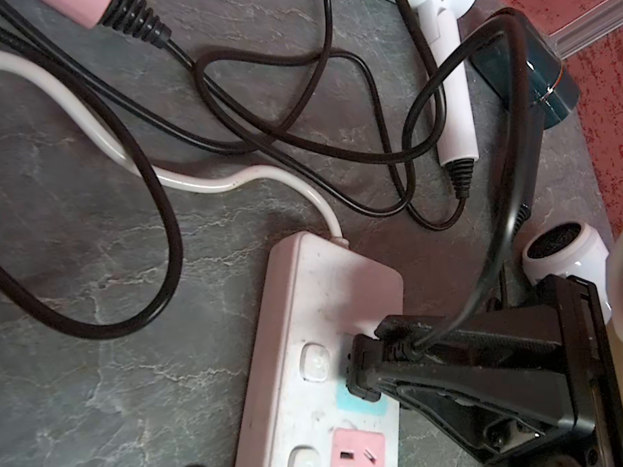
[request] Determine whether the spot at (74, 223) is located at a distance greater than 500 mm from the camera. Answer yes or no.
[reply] No.
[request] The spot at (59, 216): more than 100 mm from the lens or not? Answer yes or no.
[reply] Yes.
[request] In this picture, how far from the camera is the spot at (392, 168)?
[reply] Around 336 mm.
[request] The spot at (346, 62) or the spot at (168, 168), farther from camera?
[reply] The spot at (346, 62).
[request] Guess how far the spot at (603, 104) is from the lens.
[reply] Around 669 mm.
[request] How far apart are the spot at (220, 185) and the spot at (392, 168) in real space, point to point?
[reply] Around 145 mm.
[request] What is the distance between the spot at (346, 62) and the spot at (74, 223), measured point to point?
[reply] Around 217 mm.
